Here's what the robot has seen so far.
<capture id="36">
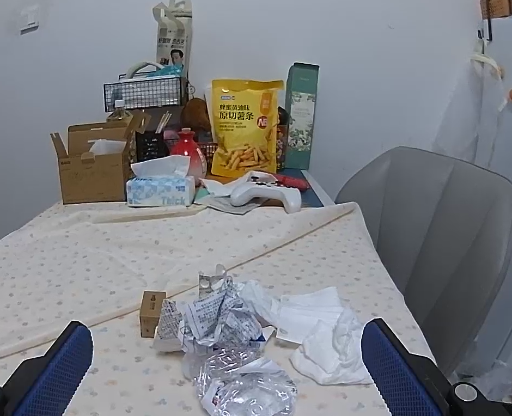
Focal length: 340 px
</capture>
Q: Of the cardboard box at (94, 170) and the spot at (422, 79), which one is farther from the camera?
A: spot at (422, 79)
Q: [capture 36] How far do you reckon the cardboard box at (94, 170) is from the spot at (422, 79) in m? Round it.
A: 1.15
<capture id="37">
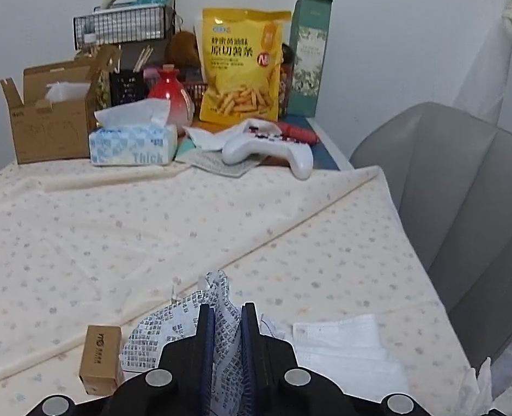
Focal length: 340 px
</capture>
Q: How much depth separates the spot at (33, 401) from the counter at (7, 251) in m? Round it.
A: 0.14
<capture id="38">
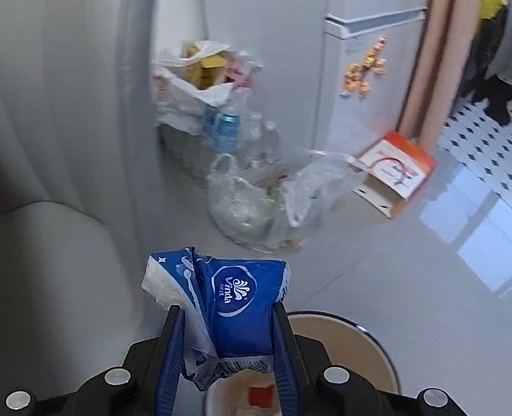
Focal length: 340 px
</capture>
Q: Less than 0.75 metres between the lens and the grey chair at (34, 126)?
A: yep
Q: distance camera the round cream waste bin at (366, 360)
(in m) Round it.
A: 0.40
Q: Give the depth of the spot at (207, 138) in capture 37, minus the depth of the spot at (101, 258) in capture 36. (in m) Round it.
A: 0.14
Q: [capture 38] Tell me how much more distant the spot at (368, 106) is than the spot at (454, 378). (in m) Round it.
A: 0.20
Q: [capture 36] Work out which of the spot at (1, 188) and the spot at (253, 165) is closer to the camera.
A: spot at (253, 165)
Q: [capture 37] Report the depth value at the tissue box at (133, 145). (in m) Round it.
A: 0.51
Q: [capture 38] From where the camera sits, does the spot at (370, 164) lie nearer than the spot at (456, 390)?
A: nope
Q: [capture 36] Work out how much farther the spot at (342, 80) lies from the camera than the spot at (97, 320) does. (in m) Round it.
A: 0.76
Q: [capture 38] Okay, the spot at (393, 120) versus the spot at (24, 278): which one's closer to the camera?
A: spot at (24, 278)
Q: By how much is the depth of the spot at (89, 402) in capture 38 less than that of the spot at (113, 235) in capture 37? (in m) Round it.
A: 0.31
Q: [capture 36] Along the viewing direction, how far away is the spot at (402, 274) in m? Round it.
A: 0.74
